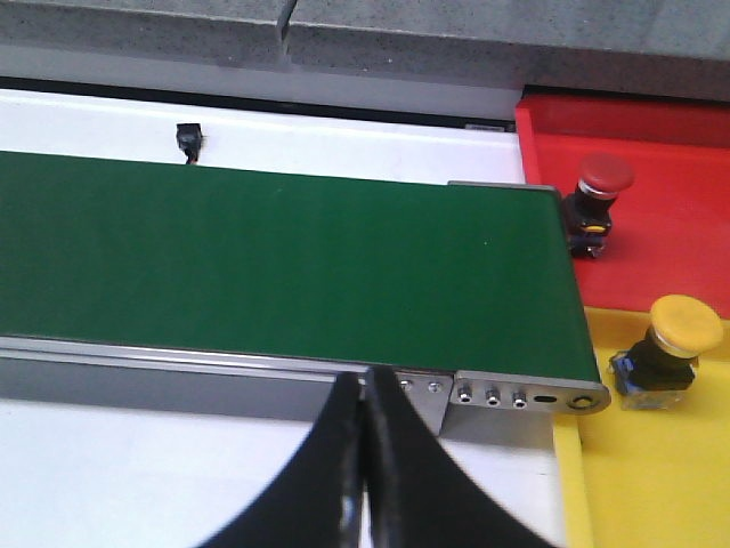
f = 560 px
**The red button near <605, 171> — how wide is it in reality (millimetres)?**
About 34 millimetres

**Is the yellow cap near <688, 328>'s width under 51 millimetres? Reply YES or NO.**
YES

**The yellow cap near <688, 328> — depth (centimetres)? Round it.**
About 31 centimetres

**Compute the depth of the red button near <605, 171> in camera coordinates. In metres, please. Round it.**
About 0.39 metres

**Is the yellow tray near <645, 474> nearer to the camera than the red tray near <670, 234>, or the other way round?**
The yellow tray

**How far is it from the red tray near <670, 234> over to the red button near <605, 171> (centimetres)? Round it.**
About 12 centimetres

